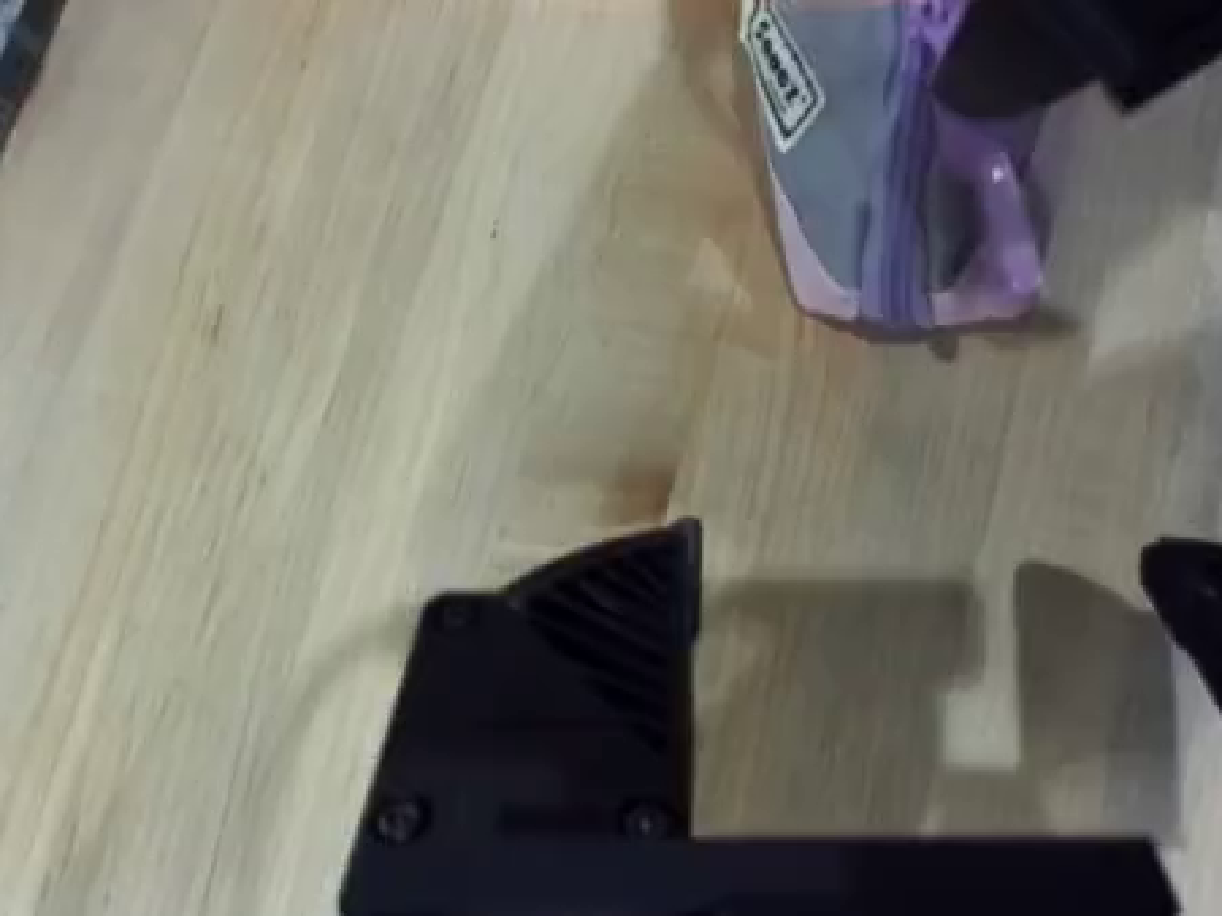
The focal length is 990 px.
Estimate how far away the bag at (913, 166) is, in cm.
27.6
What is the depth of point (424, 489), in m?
0.289
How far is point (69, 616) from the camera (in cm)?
28.3
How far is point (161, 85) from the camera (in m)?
0.311
